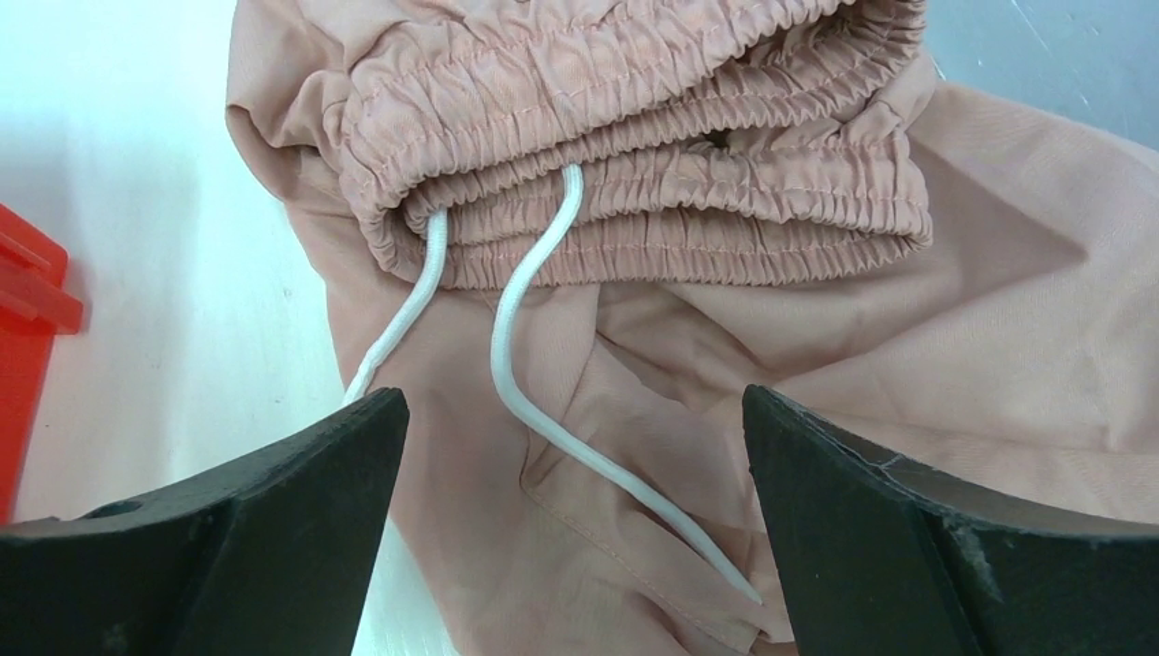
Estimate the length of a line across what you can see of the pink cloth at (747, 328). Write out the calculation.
Physical size ≈ 22.1 cm
Opposite edges: (332, 328), (1141, 328)
Apparent size = 1141 − 332 = 809 px
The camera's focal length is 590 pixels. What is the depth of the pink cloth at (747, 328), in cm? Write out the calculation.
Depth = focal length × physical size / apparent size = 590 × 22.1 / 809 = 16.1 cm
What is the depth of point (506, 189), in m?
0.16
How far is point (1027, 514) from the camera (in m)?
0.07
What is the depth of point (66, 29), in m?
0.22
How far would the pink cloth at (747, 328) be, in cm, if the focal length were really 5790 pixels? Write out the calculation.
Depth = focal length × physical size / apparent size = 5790 × 22.1 / 809 = 158.2 cm
